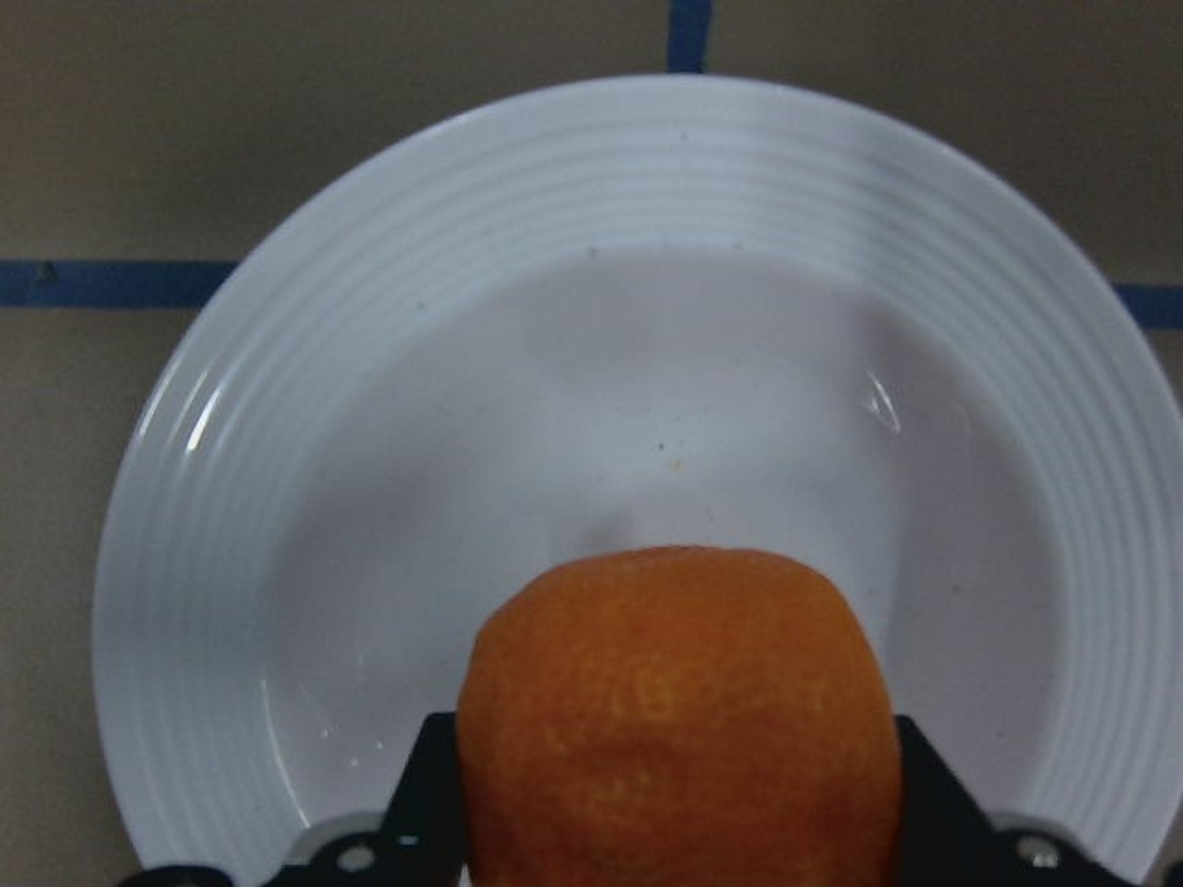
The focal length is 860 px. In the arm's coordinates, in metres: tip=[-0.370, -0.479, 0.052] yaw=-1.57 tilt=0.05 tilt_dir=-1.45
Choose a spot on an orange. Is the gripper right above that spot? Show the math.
Orange: pixel (675, 721)
Where the gripper would land: (662, 753)
Offset right in the image ≈ 0.000 m
Offset up in the image ≈ 0.015 m
Image right, in the arm's axes = (cos(yaw), sin(yaw)) = (cos(-1.57), sin(-1.57)) = (0.001, -1.000)
Image up, in the arm's axes = (-sin(yaw), cos(yaw)) = (1.000, 0.001)
Move = offset right × image right + offset up × image up = 0.000 × (0.001, -1.000) + 0.015 × (1.000, 0.001) = (0.015, 0.000) m
Goal = tip + move = (-0.370, -0.479) + (0.015, 0.000) = (-0.355, -0.479) m
Length of the move = √(0.015² + 0.000²) = 0.015 m
Lined up (within 0.02 m)? 0.015 < 0.02, so yes
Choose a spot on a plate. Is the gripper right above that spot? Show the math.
Plate: pixel (625, 313)
Where the gripper would land: (662, 753)
Offset right in the image ≈ -0.004 m
Offset up in the image ≈ 0.083 m
Image right, in the arm's axes = (cos(yaw), sin(yaw)) = (cos(-1.57), sin(-1.57)) = (0.001, -1.000)
Image up, in the arm's axes = (-sin(yaw), cos(yaw)) = (1.000, 0.001)
Move = offset right × image right + offset up × image up = -0.004 × (0.001, -1.000) + 0.083 × (1.000, 0.001) = (0.083, 0.004) m
Goal = tip + move = (-0.370, -0.479) + (0.083, 0.004) = (-0.287, -0.475) m
Length of the move = √(0.083² + 0.004²) = 0.083 m
Lined up (within 0.02 m)? 0.083 ≥ 0.02, so no
